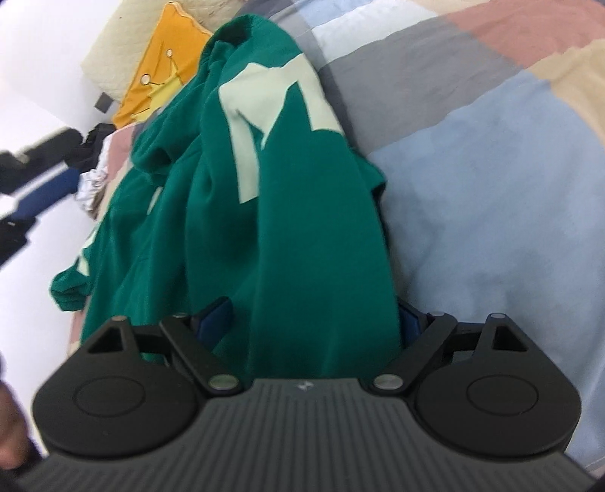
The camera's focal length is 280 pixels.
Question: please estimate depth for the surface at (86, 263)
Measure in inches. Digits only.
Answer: 22.8

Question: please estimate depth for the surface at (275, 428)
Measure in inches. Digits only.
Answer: 1.7

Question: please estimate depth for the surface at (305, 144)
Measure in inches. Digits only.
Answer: 5.6

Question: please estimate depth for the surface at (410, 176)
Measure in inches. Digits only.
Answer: 6.6

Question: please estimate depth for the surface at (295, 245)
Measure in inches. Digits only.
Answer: 5.1

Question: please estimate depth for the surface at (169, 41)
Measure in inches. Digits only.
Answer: 30.2

